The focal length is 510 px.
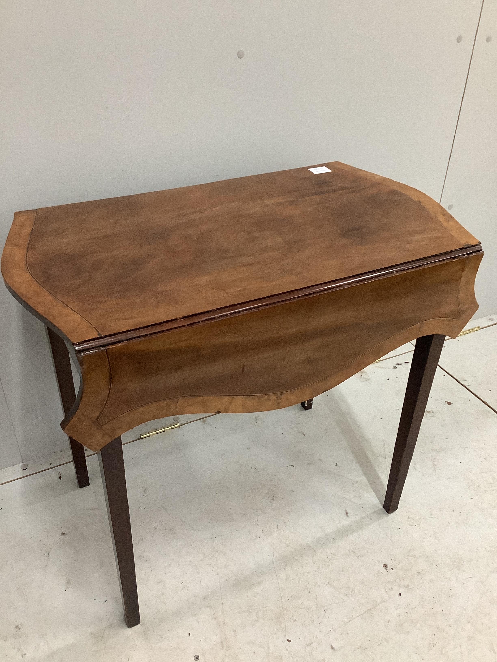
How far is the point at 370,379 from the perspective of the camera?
1716mm

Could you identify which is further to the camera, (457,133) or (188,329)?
(457,133)

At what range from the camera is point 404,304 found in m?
0.88

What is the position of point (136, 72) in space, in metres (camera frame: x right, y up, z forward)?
(-0.24, 0.56, 1.09)

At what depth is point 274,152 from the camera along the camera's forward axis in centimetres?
133

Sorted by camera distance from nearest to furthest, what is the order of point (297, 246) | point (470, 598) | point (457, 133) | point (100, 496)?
point (297, 246) → point (470, 598) → point (100, 496) → point (457, 133)

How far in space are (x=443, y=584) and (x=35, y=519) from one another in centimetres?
98

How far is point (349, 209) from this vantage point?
39.6 inches

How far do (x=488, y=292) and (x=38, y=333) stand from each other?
1649mm

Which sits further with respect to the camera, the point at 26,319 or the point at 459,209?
the point at 459,209

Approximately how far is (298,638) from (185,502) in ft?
1.40

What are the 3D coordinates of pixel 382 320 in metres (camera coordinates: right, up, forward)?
(0.23, 0.02, 0.87)

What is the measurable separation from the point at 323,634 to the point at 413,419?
0.48 m

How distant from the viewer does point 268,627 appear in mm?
1047

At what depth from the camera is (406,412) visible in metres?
1.12

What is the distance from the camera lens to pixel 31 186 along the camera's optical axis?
3.63ft

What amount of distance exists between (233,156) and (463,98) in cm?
76

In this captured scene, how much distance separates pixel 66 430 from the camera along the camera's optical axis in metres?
0.70

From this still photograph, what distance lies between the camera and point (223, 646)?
102 cm

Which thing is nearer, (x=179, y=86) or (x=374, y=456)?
(x=179, y=86)

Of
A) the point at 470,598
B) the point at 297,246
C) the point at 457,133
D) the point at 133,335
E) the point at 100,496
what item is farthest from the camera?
the point at 457,133

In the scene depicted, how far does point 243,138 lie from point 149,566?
3.45 feet

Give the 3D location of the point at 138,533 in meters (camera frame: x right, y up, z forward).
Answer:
(-0.27, -0.49, 1.24)
